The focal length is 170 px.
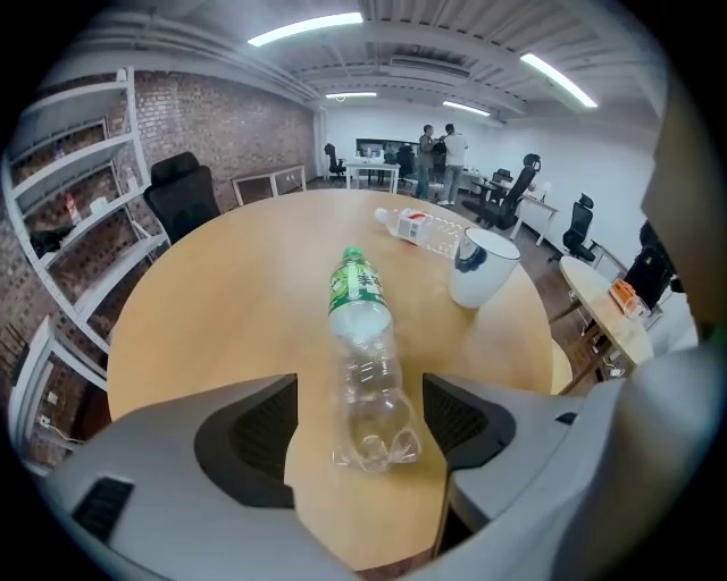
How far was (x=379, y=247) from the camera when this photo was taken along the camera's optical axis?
0.340 m

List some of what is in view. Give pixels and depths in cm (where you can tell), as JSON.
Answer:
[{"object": "green-label bottle", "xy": [364, 363]}, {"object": "mug", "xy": [483, 267], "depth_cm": 17.3}]

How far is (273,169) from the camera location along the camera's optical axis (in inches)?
90.80

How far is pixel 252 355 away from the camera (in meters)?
0.169

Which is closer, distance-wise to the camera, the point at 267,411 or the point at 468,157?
the point at 267,411

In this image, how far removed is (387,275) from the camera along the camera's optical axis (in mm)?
275

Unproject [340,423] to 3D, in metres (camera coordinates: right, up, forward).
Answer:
(-0.020, -0.118, 0.126)

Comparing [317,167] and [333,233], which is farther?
[317,167]

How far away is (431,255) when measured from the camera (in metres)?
0.322

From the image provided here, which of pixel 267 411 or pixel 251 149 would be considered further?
pixel 251 149

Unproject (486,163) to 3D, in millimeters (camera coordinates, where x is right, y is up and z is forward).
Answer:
(3717, 3757, 3794)

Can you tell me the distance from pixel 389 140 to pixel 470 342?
6.233m

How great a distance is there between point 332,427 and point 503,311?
27.7cm

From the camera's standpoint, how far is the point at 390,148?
4430 mm

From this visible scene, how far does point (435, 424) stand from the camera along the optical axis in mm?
87

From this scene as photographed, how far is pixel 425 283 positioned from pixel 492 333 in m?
0.122

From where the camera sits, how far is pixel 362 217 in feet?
1.524

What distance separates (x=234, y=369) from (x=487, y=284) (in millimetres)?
309
